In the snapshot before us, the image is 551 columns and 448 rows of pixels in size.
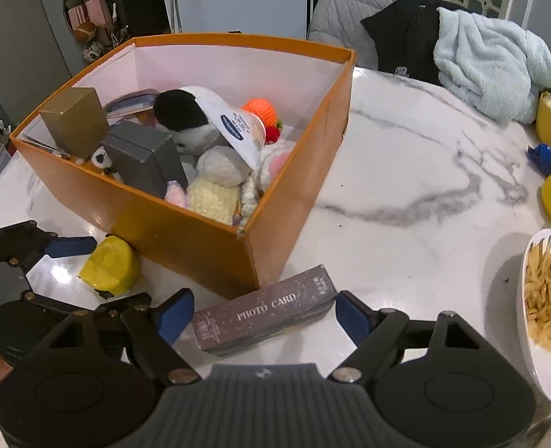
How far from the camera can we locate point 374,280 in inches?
8.71

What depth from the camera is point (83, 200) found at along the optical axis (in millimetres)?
191

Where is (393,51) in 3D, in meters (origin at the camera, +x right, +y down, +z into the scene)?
(0.312, -0.449, 0.582)

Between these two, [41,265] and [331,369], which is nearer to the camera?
[331,369]

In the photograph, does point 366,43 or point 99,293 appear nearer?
point 99,293

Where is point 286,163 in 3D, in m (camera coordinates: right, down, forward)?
(0.005, -0.029, 0.133)

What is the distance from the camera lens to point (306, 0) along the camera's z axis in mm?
1279

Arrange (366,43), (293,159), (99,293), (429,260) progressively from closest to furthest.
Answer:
(293,159)
(99,293)
(429,260)
(366,43)

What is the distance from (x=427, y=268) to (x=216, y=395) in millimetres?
231

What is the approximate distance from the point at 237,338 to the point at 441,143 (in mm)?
345

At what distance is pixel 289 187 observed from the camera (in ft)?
0.486

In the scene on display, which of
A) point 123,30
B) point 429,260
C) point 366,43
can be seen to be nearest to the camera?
point 429,260

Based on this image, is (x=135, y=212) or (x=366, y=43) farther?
(x=366, y=43)

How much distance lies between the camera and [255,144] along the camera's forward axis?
19.7 centimetres

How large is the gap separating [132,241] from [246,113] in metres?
0.141

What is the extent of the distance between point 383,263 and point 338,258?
0.041m

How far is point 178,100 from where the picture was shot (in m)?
0.214

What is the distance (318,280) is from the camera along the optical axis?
0.532 ft

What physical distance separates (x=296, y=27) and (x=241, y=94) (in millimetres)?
1588

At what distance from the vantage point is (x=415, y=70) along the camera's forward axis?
0.509 m

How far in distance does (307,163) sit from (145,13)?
3295mm

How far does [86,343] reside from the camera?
0.059 m

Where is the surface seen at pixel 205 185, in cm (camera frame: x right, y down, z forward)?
(-4.9, -2.7, 19.2)
